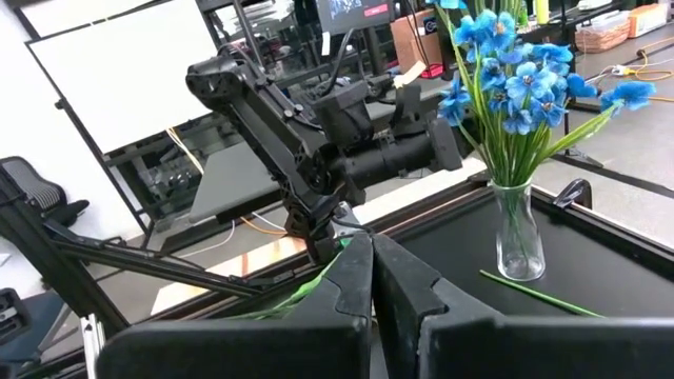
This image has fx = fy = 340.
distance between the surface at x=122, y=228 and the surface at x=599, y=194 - 3.66 metres
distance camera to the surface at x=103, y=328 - 0.52 metres
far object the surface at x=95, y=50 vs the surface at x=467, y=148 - The surface at x=95, y=50
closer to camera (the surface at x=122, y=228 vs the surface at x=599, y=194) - The surface at x=599, y=194
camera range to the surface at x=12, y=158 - 2.70 metres
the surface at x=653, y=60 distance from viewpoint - 3.02 metres
